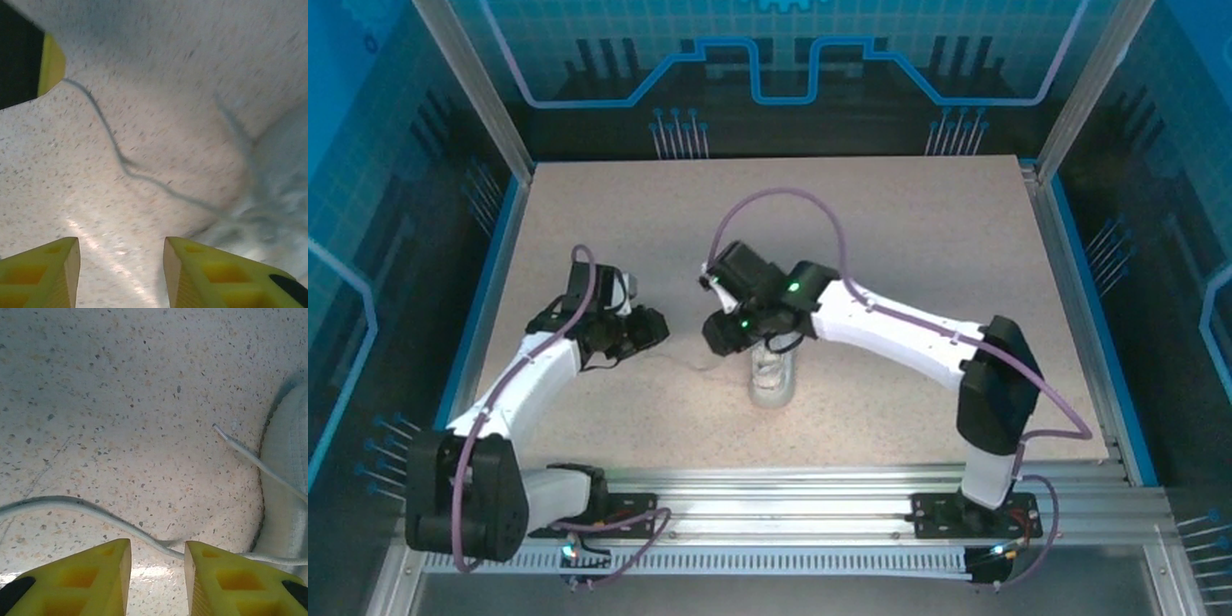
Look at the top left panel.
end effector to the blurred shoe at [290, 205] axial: 0.07 metres
